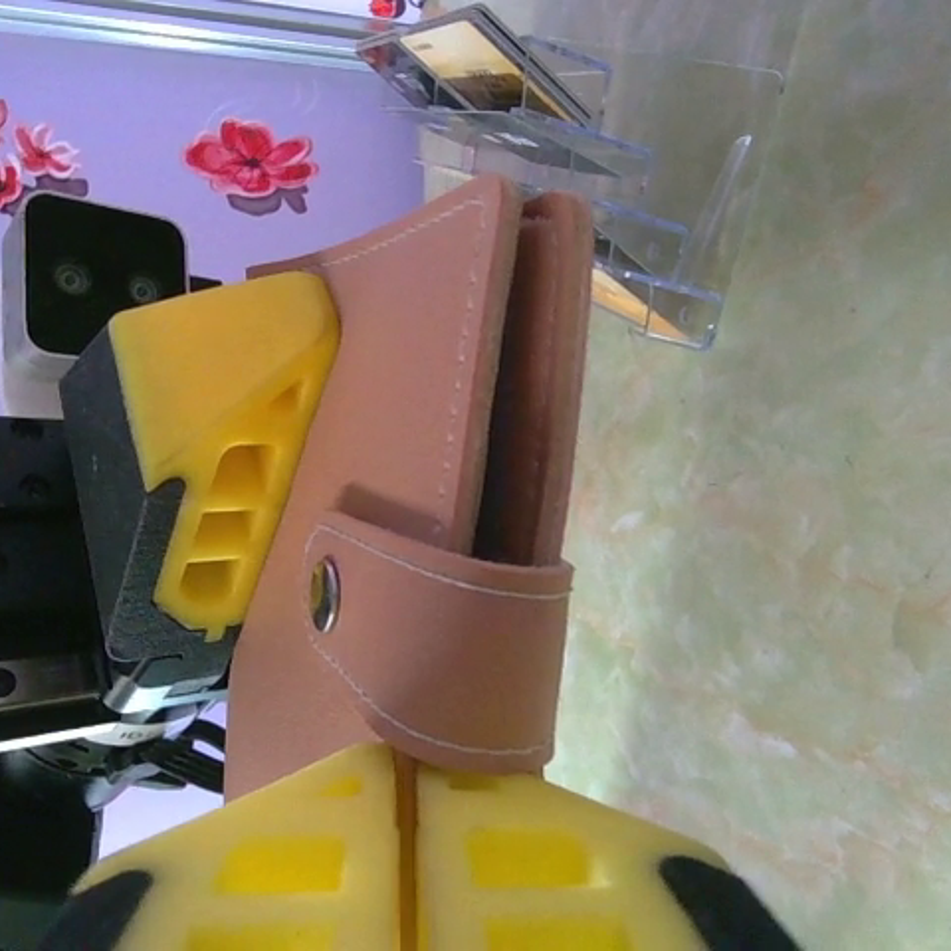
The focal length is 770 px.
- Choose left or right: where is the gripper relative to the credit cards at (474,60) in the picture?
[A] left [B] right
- A
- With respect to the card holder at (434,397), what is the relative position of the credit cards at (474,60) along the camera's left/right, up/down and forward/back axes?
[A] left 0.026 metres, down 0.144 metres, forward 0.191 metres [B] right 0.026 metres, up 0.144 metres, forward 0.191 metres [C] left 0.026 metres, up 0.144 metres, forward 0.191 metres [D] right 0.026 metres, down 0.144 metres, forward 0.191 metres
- B
